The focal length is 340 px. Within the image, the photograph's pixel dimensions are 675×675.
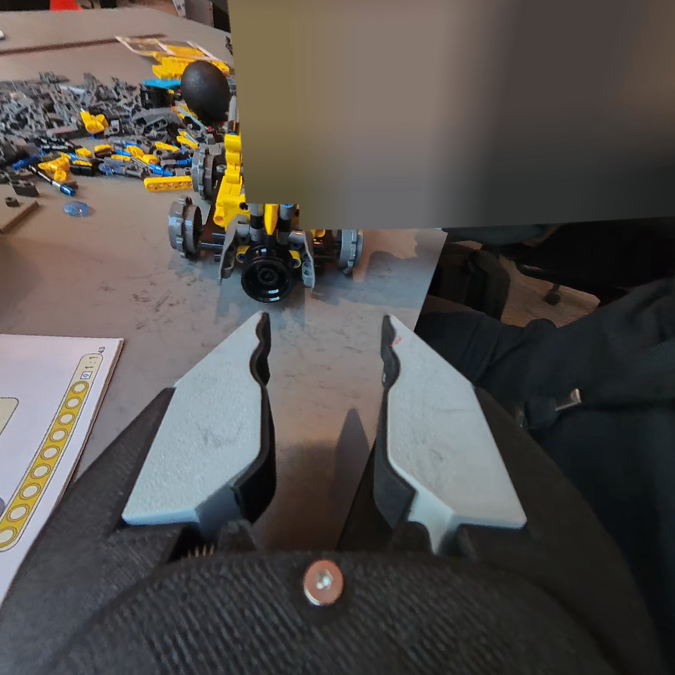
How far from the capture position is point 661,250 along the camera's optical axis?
0.931 feet

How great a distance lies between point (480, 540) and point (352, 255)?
7.86 inches

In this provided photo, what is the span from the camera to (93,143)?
317mm

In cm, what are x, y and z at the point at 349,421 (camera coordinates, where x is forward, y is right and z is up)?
(17.9, 0.6, -4.5)

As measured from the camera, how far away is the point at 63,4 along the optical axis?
7.585ft

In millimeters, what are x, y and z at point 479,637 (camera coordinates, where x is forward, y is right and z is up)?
(44, 19, -40)

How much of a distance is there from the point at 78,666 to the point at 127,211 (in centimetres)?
29.2

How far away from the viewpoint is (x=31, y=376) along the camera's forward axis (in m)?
0.16

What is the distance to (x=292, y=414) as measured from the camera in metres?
0.17

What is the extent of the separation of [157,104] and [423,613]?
0.48 meters

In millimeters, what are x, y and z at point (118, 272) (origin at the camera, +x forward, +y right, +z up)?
(215, -143, 42)

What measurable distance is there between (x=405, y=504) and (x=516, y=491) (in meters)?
0.02

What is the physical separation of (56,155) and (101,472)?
33.3 cm

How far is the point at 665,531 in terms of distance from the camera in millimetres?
140

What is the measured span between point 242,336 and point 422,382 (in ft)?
0.20

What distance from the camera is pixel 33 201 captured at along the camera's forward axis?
23.9 centimetres

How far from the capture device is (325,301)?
0.777 feet

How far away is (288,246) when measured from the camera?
0.673ft
